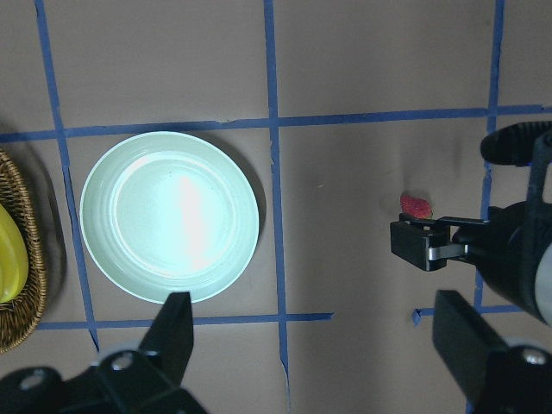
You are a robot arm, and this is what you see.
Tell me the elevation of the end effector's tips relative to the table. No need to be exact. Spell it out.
three hundred six millimetres
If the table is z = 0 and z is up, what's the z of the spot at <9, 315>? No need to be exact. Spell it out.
fifteen millimetres
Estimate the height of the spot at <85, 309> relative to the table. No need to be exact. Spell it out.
zero millimetres
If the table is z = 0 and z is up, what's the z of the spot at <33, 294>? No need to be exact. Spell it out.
twenty-five millimetres
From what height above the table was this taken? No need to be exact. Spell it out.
four hundred fifty-two millimetres
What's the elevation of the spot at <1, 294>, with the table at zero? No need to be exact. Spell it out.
fifty-two millimetres
